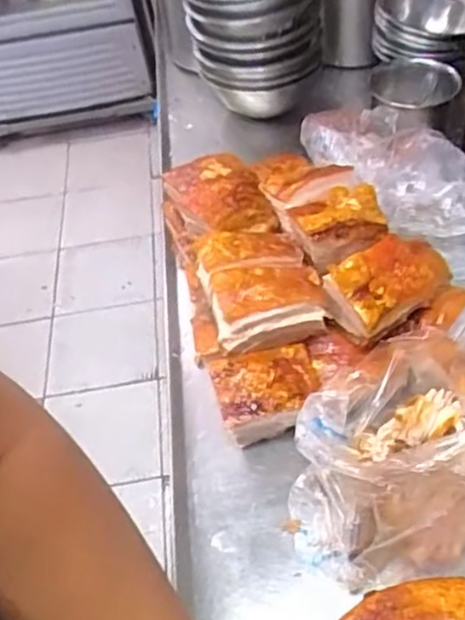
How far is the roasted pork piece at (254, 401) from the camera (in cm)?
60.7
